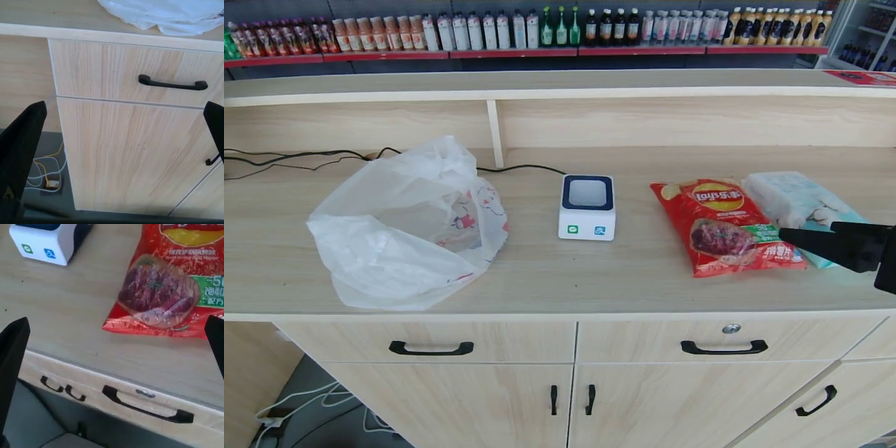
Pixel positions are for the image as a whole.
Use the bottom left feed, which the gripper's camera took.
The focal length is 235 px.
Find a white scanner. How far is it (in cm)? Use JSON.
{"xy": [53, 231], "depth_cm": 33.2}
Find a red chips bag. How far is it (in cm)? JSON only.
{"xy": [188, 269], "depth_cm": 24.9}
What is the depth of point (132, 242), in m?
0.372
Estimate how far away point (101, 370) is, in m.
0.300
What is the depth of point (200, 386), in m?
0.267
